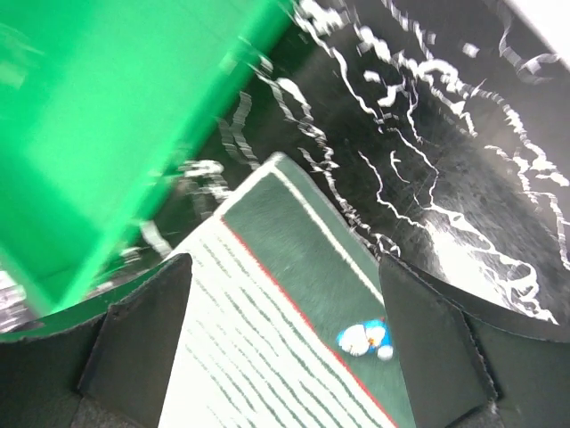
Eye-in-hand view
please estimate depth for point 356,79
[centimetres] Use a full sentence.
Point 356,79 sits 27.1 cm from the camera.
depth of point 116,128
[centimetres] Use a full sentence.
In this image, the depth of point 116,128 is roughly 34.2 cm.
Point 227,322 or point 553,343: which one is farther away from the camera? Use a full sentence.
Checking point 227,322 against point 553,343, the farther from the camera turns out to be point 227,322.
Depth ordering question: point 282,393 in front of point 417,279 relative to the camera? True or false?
False
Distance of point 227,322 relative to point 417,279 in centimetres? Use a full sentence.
distance from point 417,279 to point 227,322 is roughly 26.9 cm
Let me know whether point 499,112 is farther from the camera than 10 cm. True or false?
True
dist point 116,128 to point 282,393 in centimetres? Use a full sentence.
The distance from point 116,128 to point 282,393 is 30.8 cm.
